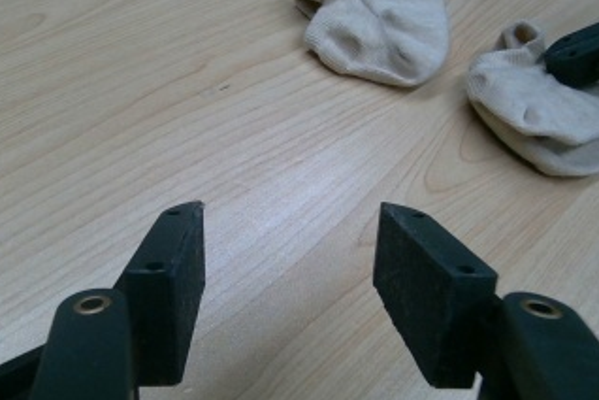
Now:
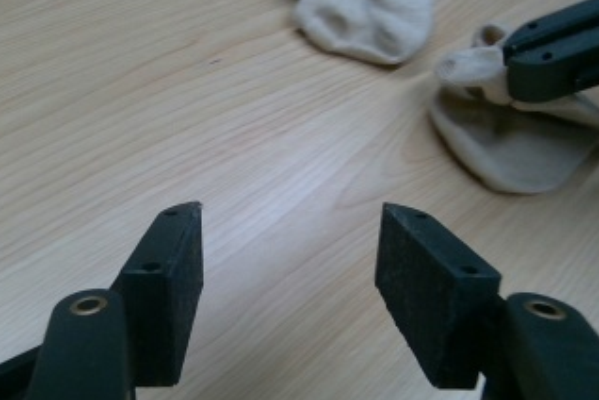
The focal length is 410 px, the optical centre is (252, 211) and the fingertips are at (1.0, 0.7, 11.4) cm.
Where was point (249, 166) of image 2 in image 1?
[266, 201]
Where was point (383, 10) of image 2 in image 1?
[398, 30]
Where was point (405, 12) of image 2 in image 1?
[421, 31]
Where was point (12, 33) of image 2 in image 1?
[14, 62]
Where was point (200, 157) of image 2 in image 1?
[214, 192]
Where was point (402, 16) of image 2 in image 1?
[418, 35]
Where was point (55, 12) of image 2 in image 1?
[58, 39]
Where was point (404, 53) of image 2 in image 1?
[421, 75]
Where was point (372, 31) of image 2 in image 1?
[386, 52]
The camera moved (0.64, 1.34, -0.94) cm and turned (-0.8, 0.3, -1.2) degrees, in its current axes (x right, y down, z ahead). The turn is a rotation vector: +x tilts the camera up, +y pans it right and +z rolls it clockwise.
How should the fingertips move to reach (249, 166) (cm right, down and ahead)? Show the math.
Same point in image 1: (266, 201)
Lens distortion: small
Without the rotation = (266, 201) rotated by (0.8, -0.3, 1.2) degrees = (264, 196)
Disparity in y = 196 − 166 = 30 px
Pixels from centre = 196 − 211 = -15 px
Depth = (focal length × move down − pixels from centre × move ahead) ÷ disparity = (410 × 1.34 − (-15) × (-0.94)) ÷ 30 = (549.4 − 14.1) ÷ 30 = 535.3 ÷ 30 = 17.8 cm
Right of the camera = (x − centre x) × depth ÷ focal length = (249 − 252) × 17.8 ÷ 410 = -0.1 cm
Down from the camera = (y − centre y) × depth ÷ focal length = (166 − 211) × 17.8 ÷ 410 = -2.0 cm
From the fingertips = (right, down, depth) − fingertips = (-0.1, -2.0, 17.8) − (1.0, 0.7, 11.4) = (-1.1, -2.7, 6.4) cm
Is that point where the fingertips would close? no
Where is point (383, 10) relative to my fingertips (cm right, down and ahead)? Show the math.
Same point in image 1: (398, 30)
Lens distortion: small
Without the rotation = (398, 30) rotated by (0.8, -0.3, 1.2) degrees = (400, 27)
Disparity in x = 400 − 383 = 17 px
Pixels from centre = 400 − 252 = 148 px
Depth = (focal length × move right − pixels from centre × move ahead) ÷ disparity = (410 × 0.64 − 148 × (-0.94)) ÷ 17 = (262.4 − (-139.12)) ÷ 17 = 401.52 ÷ 17 = 23.6 cm
Right of the camera = (x − centre x) × depth ÷ focal length = (383 − 252) × 23.6 ÷ 410 = 7.5 cm
Down from the camera = (y − centre y) × depth ÷ focal length = (10 − 211) × 23.6 ÷ 410 = -11.6 cm
From the fingertips = (right, down, depth) − fingertips = (7.5, -11.6, 23.6) − (1.0, 0.7, 11.4) = (6.5, -12.3, 12.2) cm
Is that point where the fingertips would close? no
